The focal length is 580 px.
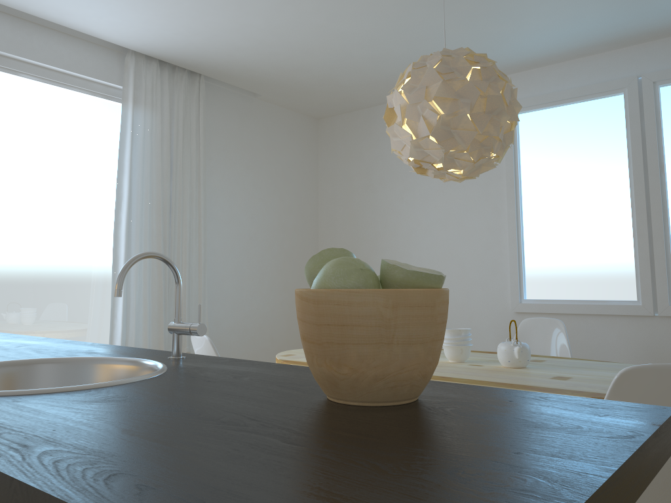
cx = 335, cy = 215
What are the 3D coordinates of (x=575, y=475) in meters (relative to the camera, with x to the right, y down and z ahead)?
(0.18, 0.20, 0.45)

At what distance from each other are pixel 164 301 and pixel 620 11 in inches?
135

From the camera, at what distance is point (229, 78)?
4530 mm

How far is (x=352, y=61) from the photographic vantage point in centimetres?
418

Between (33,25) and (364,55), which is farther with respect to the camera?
(364,55)

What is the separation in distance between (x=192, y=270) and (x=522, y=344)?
2515mm

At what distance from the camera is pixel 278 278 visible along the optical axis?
5.05 meters

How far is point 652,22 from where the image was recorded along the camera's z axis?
3.58 m

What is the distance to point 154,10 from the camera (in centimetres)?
340

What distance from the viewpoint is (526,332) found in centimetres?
352

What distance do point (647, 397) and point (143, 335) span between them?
10.4ft

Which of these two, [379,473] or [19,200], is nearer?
[379,473]

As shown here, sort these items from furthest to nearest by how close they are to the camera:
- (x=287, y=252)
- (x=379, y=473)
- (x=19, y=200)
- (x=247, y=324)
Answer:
1. (x=287, y=252)
2. (x=247, y=324)
3. (x=19, y=200)
4. (x=379, y=473)

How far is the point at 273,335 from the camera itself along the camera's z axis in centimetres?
495

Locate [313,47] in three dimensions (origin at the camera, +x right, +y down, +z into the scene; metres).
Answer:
(-0.15, -1.14, 3.94)

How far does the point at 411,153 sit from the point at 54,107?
2.43 meters

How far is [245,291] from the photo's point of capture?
4.73 metres

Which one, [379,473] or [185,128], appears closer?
[379,473]

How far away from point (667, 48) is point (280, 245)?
325 cm

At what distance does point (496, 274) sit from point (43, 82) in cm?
339

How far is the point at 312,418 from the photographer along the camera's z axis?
2.11ft

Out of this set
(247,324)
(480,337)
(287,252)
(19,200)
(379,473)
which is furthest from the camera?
(287,252)

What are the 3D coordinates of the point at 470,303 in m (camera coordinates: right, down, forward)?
(1.05, 0.69, 4.48)
